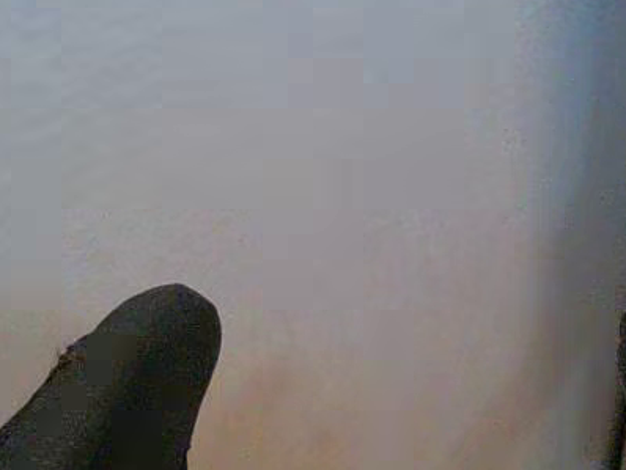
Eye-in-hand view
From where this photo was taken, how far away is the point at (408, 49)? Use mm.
236 mm
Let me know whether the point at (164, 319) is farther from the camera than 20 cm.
Nope
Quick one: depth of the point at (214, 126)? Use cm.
19.4 cm
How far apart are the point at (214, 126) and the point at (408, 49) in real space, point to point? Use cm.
8.4 cm
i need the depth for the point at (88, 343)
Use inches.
3.2 in
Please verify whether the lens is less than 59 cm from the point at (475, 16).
Yep
